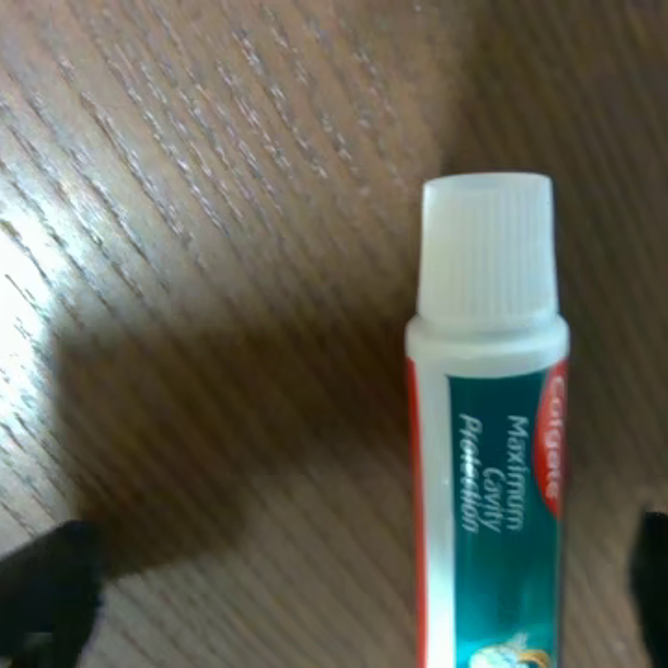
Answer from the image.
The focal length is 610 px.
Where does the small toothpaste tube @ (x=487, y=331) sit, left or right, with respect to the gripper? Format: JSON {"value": "right"}
